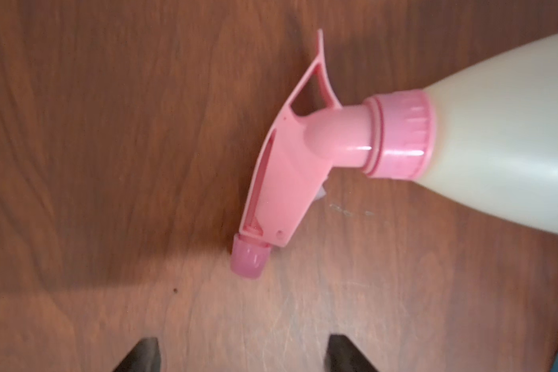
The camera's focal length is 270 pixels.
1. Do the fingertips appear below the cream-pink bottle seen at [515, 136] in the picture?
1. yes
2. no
1. yes
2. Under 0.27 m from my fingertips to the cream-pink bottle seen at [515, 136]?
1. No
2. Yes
2. Yes
